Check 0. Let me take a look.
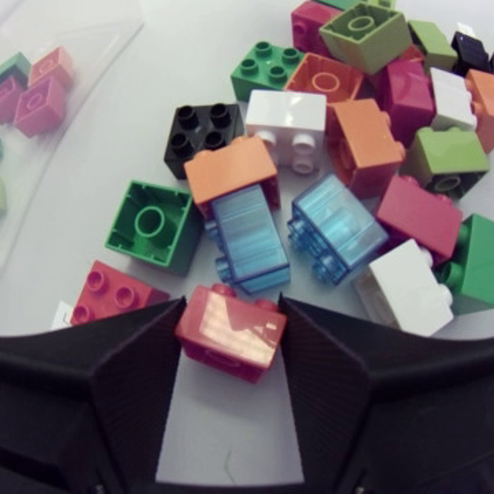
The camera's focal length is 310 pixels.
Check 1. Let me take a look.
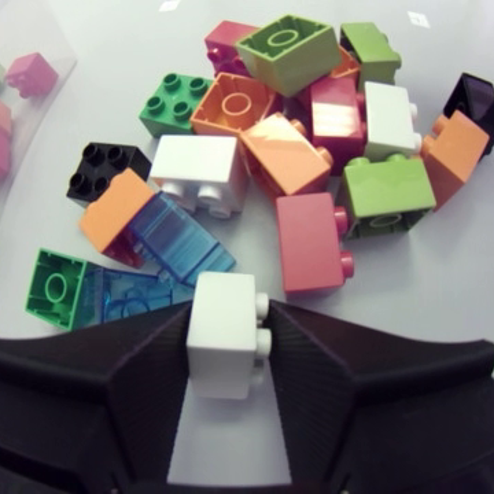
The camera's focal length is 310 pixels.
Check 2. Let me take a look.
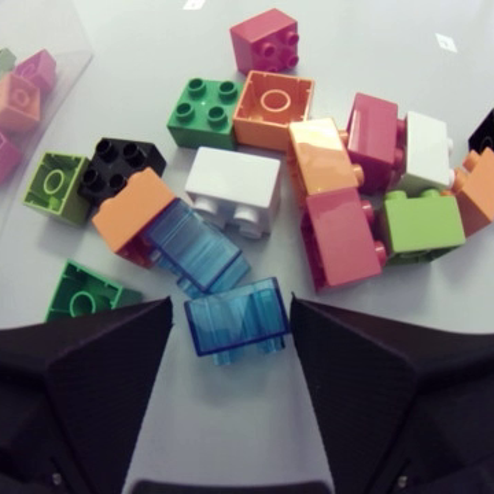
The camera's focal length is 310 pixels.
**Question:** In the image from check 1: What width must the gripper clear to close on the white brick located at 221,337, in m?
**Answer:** 0.020 metres.

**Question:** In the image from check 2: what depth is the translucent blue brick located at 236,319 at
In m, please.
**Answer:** 0.102 metres.

